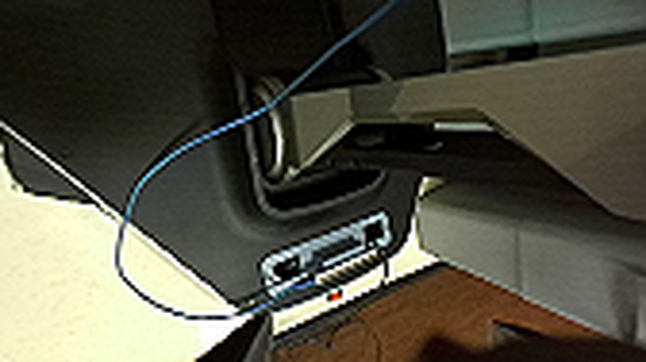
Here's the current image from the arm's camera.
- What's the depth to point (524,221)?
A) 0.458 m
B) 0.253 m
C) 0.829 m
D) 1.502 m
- C
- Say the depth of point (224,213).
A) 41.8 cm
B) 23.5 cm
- A
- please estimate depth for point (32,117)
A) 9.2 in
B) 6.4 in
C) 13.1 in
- C
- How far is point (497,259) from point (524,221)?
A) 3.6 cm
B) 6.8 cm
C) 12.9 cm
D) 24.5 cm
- C
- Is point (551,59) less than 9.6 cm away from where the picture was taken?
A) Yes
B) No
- B
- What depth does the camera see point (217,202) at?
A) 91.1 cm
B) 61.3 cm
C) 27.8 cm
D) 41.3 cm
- D
